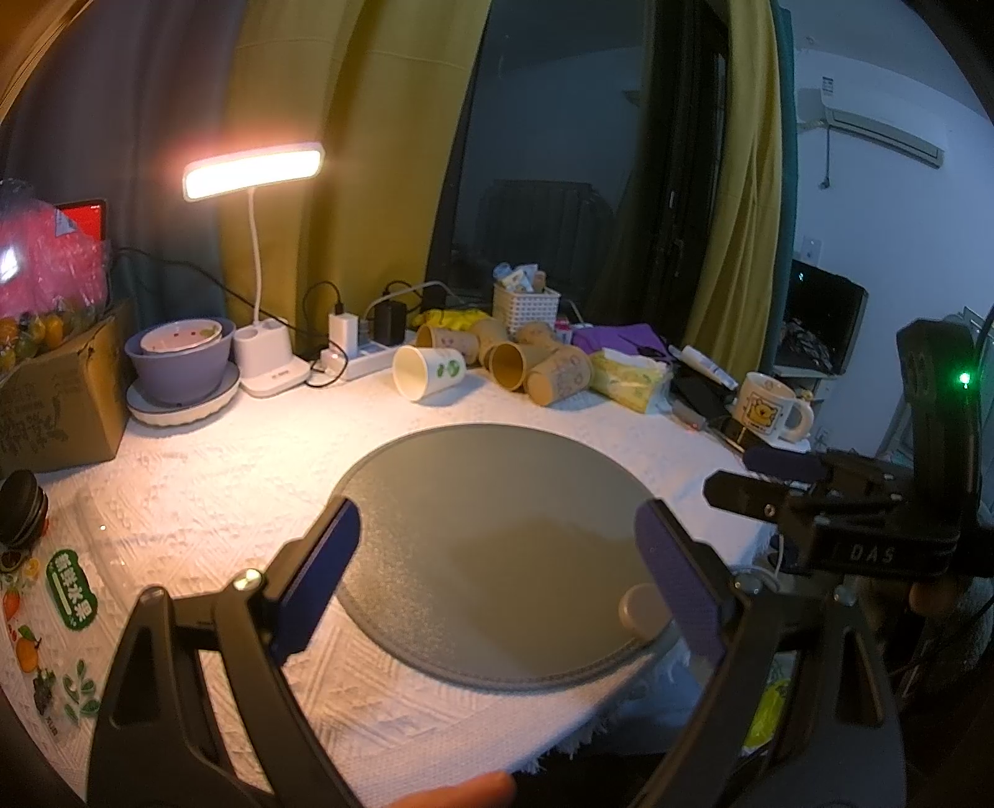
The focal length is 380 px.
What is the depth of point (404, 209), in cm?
52.9
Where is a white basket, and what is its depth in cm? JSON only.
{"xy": [515, 309], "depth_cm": 65.2}
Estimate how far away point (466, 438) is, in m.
0.428
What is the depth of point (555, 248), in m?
0.920
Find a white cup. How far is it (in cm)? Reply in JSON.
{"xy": [422, 371], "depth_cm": 47.2}
